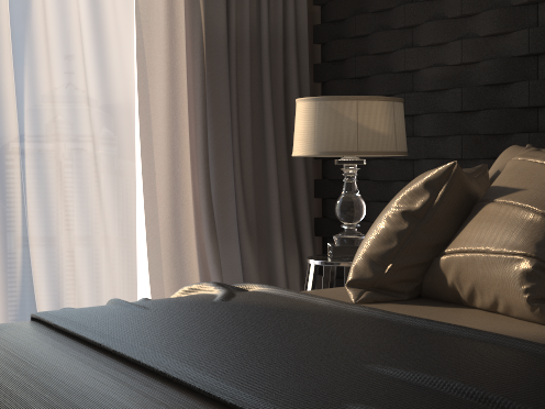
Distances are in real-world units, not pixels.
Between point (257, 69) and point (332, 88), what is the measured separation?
409 millimetres

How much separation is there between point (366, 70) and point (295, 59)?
1.77ft

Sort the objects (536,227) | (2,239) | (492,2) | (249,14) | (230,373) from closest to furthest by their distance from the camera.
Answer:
(230,373) → (536,227) → (492,2) → (2,239) → (249,14)

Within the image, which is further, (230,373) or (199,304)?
(199,304)

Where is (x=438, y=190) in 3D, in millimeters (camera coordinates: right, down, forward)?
(434, -36, 2489)

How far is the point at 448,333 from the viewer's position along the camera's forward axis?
195 cm

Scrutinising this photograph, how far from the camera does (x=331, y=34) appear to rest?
192 inches

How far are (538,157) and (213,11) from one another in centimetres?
263

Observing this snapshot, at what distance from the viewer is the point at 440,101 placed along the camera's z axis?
13.6ft

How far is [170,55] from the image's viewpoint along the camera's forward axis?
4.61m

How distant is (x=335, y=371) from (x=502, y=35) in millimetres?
2445

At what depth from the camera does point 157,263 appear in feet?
15.2

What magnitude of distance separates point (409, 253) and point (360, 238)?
127cm

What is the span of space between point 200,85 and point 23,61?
2.67 ft

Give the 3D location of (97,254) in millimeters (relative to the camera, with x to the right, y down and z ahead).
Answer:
(-780, 223, 4447)

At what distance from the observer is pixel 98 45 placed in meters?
4.44

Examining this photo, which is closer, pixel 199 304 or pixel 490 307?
pixel 490 307

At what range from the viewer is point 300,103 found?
377 centimetres

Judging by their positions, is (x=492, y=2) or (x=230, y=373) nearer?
(x=230, y=373)

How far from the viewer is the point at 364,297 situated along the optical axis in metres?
2.54

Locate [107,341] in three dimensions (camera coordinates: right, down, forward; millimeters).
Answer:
(-347, 289, 2098)

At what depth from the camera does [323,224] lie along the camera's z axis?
4972 millimetres

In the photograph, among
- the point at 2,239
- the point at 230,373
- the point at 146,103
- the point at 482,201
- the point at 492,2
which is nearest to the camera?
the point at 230,373
